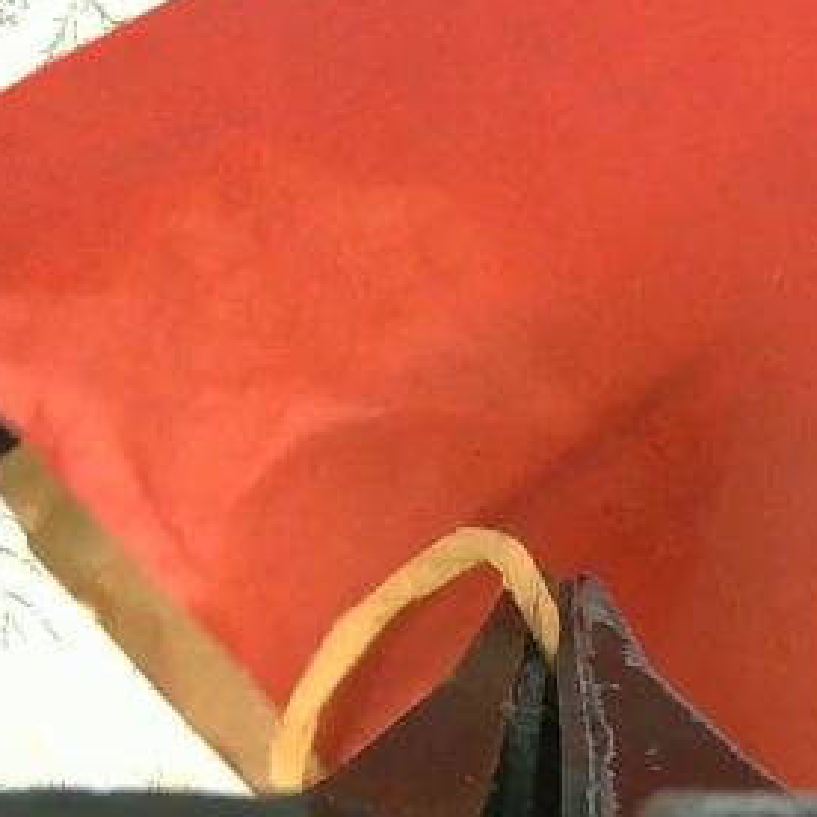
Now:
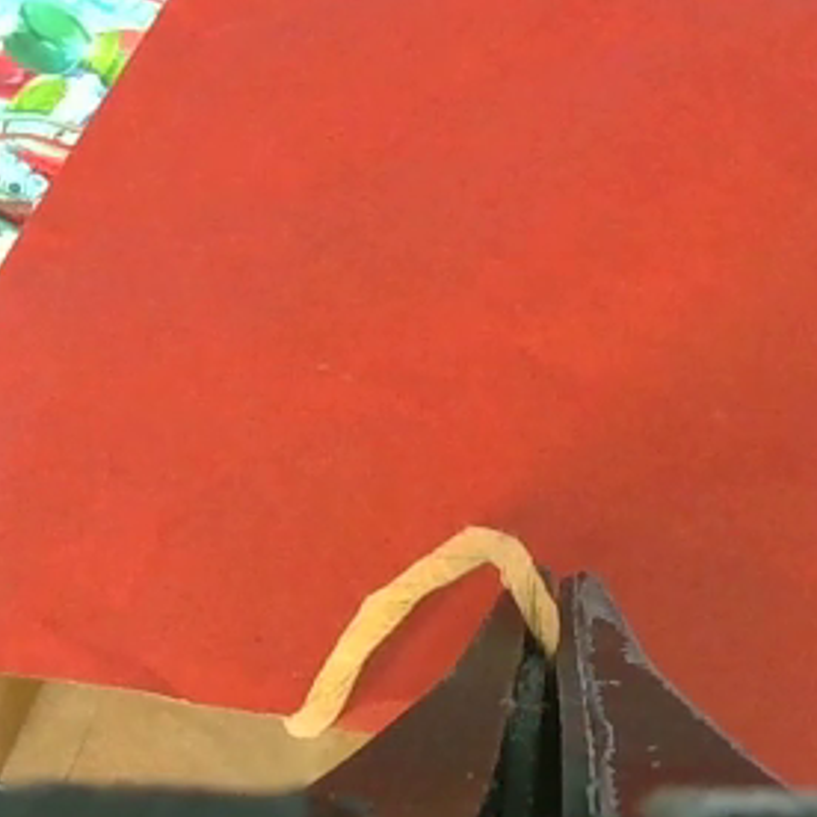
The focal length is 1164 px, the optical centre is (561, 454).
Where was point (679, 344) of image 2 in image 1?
out of view
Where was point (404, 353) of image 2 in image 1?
out of view
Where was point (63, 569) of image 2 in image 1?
hidden
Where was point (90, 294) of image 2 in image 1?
[612, 233]
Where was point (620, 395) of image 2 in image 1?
out of view
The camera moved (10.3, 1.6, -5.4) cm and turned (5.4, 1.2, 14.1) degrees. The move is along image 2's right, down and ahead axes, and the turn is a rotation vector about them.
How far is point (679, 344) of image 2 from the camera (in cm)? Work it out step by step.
Match in image 1: out of view, so can't triangulate
Estimated depth ≈ 24.6 cm
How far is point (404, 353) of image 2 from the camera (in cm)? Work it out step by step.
Match in image 1: out of view, so can't triangulate
Estimated depth ≈ 24.7 cm
